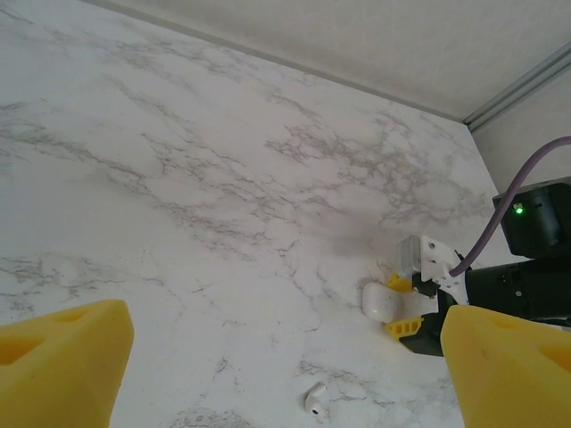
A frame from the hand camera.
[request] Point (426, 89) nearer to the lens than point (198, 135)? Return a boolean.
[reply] false
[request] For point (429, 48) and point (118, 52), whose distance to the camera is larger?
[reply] point (429, 48)
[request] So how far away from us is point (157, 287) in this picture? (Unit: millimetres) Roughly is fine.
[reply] ~316 millimetres
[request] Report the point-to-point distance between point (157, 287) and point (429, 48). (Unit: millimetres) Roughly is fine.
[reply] ~614 millimetres
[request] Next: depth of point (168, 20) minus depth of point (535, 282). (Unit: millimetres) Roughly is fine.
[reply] ~185 millimetres
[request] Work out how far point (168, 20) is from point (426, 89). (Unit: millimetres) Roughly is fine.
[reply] ~527 millimetres
